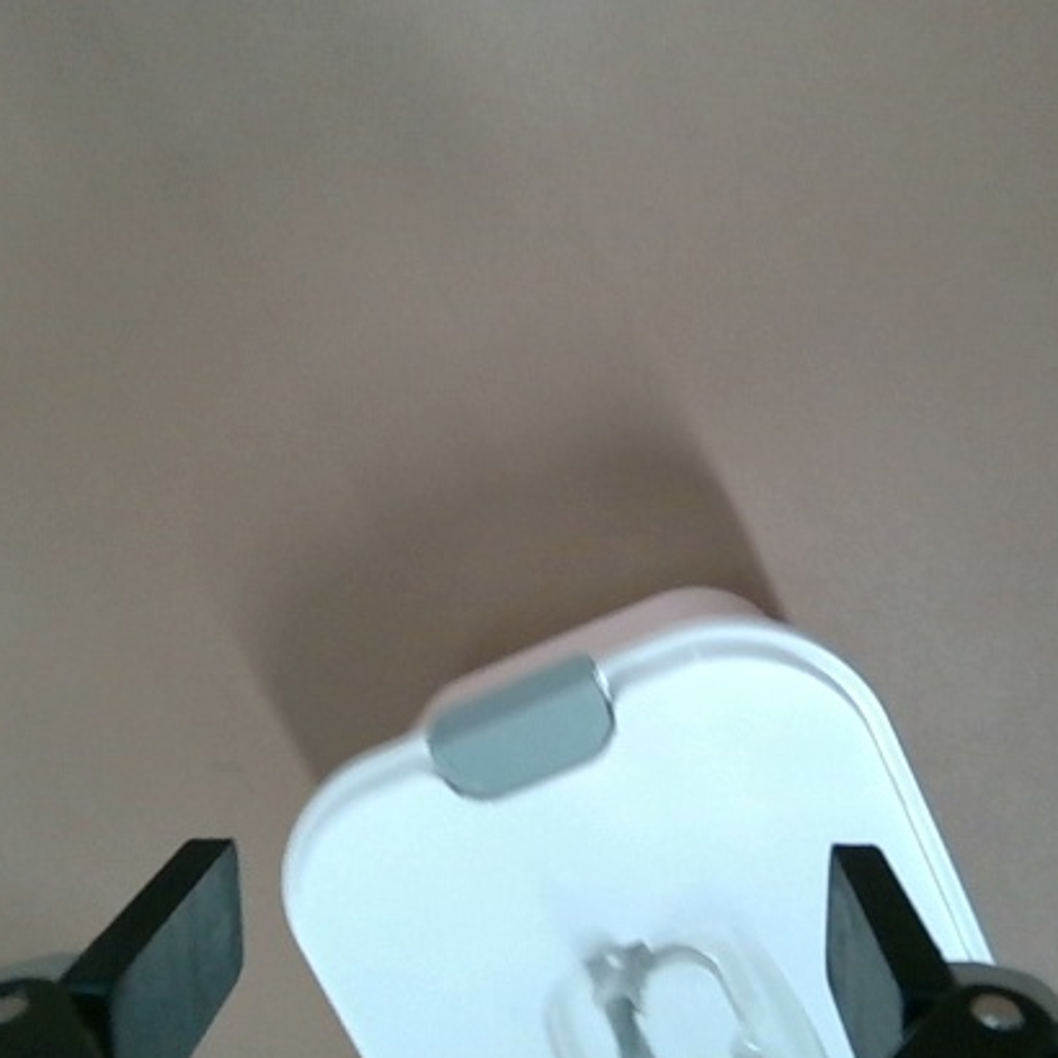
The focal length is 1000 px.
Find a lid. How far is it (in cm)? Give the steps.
Position in the image: (556, 896)
Edge pixels: (353, 1036), (913, 778)
Size in pixels = √((913 - 353)² + (1036 - 778)²) = 617 px
True size ≈ 23.2 cm
Depth = focal length × true size / size in pixels = 1000 × 23.2 / 617 = 37.6 cm
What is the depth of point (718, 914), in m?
0.37
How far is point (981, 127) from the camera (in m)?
0.45
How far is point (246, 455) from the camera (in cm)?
49.0
